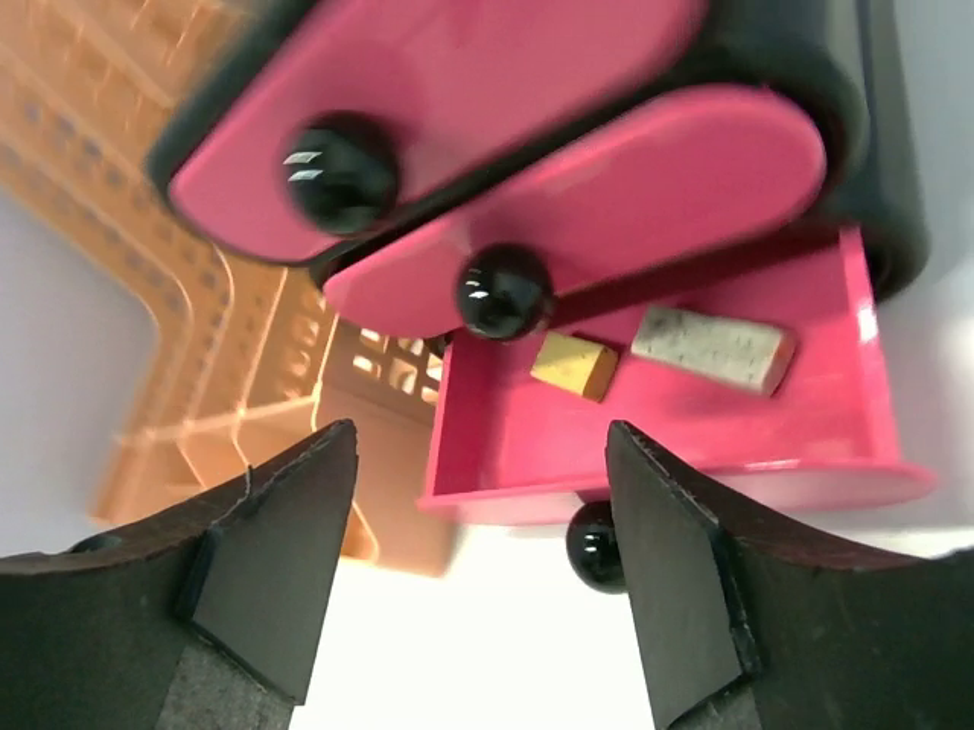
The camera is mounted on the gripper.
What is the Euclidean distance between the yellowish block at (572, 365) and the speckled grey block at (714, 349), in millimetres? about 58 mm
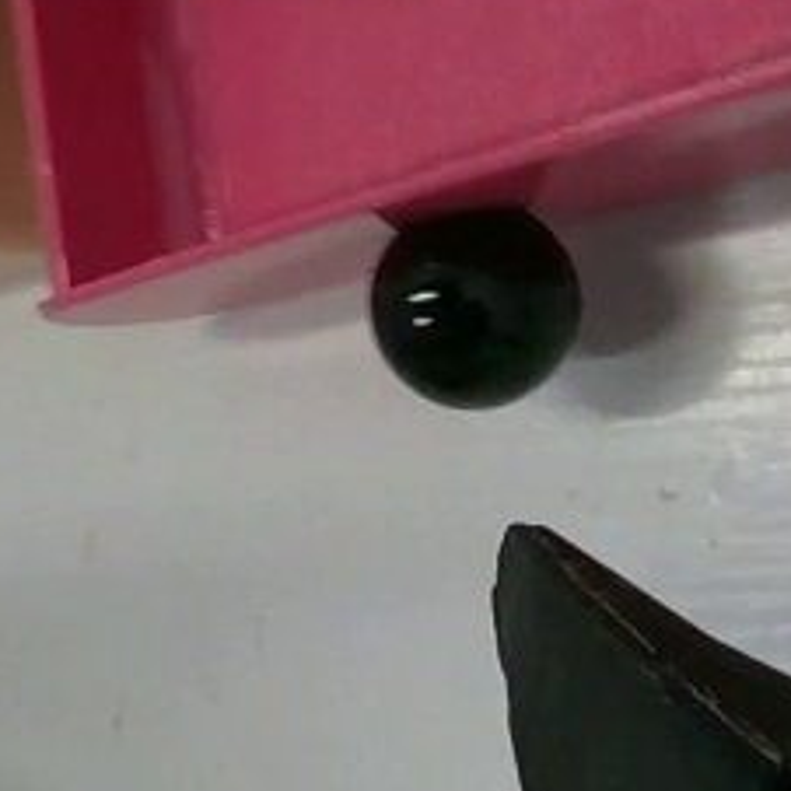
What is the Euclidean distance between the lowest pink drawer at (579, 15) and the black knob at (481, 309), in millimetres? about 51 mm
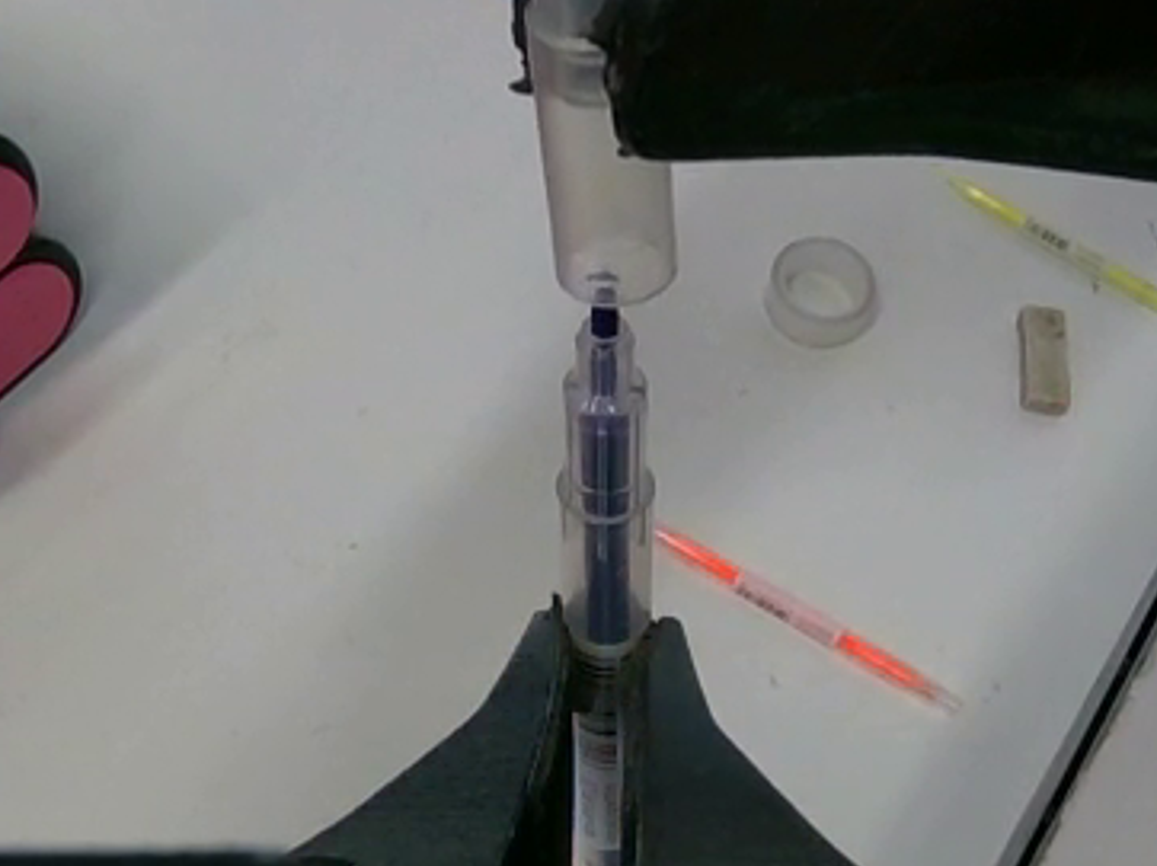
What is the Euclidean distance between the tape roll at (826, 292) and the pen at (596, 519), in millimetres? about 498 mm
